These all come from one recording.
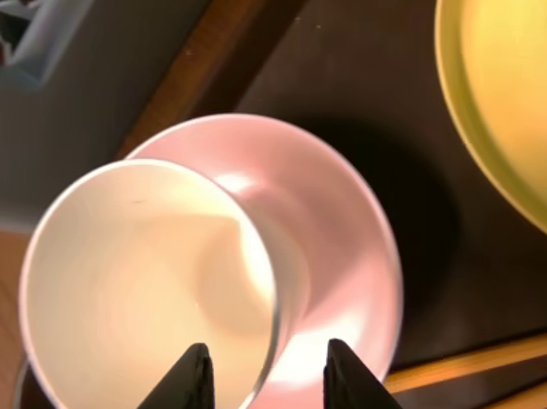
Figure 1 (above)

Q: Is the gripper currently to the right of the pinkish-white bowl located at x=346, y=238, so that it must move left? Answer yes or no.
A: No
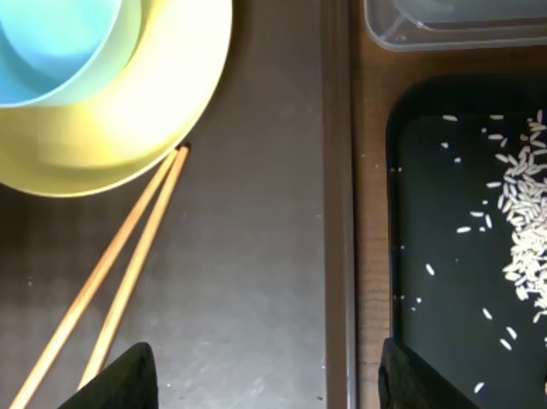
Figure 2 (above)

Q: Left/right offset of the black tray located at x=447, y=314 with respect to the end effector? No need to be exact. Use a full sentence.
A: To line the gripper up with the black tray located at x=447, y=314, it needs to move 94 mm right.
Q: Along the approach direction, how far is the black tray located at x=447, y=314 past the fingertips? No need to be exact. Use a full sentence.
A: Along the tool axis, the black tray located at x=447, y=314 sits beyond the tool tip by 116 mm.
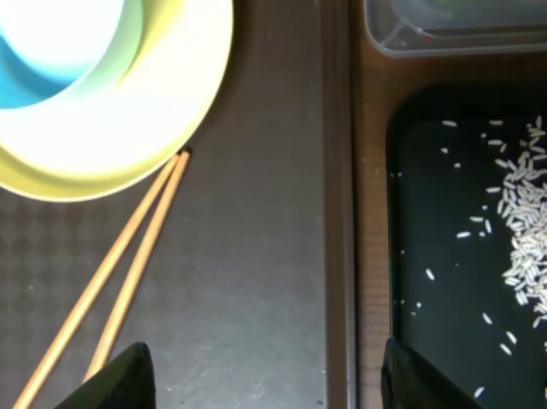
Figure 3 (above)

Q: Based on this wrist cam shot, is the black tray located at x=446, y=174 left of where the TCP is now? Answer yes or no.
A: No
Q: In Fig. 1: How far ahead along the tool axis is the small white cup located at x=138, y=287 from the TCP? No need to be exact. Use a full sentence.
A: The fingertips would draw even with the small white cup located at x=138, y=287 after a forward move of 64 mm.
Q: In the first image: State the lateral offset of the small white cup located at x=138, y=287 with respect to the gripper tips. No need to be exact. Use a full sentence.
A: The horizontal offset in the image from the tool tip to the small white cup located at x=138, y=287 is 43 mm left.
